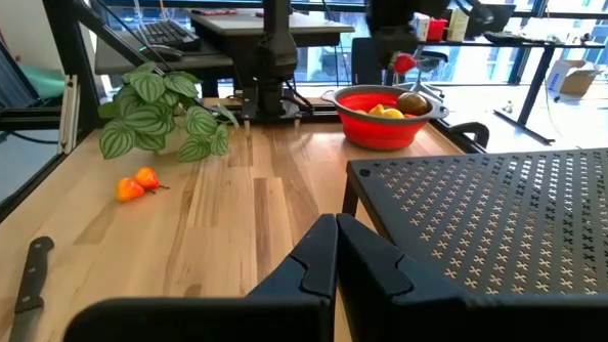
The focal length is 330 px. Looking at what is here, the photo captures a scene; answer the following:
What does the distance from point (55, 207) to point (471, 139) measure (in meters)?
0.72

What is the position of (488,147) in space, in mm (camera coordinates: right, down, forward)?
(384, -48, 680)

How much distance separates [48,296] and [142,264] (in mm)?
87

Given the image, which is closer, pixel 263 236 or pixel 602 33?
pixel 263 236

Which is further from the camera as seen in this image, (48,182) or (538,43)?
(538,43)

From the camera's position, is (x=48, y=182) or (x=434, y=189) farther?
(x=48, y=182)

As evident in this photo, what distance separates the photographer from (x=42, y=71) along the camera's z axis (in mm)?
3088

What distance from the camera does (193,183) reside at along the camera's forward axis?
520 millimetres

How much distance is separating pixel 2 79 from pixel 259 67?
308.2cm

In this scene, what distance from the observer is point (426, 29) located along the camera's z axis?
239.9 centimetres

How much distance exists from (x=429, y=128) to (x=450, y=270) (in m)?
0.60

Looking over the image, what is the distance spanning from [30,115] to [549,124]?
4.08 metres

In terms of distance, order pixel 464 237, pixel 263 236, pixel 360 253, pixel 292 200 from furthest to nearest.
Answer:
pixel 292 200
pixel 263 236
pixel 464 237
pixel 360 253

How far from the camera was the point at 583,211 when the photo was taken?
249mm

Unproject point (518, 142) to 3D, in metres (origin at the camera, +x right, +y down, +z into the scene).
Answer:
(1.924, -0.253, 2.927)

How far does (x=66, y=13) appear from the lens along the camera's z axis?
578mm

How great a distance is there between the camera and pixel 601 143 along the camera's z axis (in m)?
2.94

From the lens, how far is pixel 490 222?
0.766ft

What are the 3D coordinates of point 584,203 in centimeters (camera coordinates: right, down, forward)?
(22.4, 2.6, 25.9)

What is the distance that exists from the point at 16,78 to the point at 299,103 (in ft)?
10.43

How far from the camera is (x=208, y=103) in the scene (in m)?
0.85

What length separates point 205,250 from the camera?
0.39m

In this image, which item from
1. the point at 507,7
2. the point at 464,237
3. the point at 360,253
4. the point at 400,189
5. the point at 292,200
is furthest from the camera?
the point at 507,7
